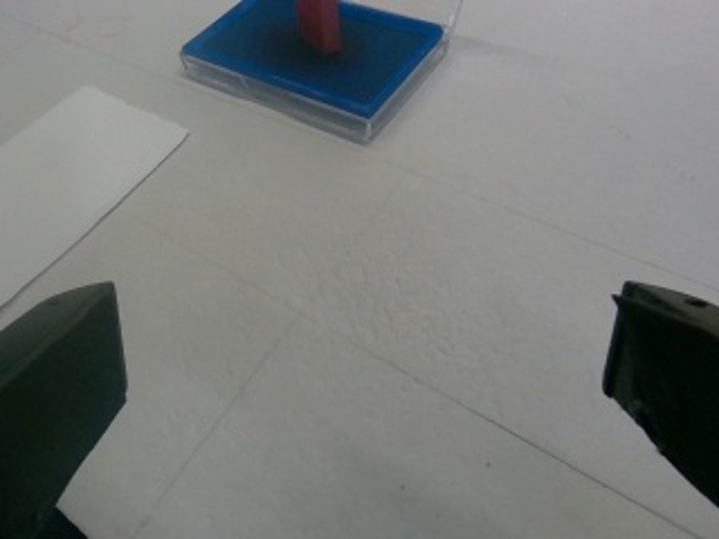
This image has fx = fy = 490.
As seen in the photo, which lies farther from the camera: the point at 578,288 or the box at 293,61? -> The box at 293,61.
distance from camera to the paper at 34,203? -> 24.4cm.
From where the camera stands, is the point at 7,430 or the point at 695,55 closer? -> The point at 7,430.
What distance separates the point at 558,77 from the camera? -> 27.8cm.
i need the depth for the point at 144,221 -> 23.3cm.
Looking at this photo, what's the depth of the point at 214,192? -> 24.1cm.
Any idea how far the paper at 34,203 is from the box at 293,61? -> 16.0cm.
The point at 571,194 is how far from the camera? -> 23.2cm.
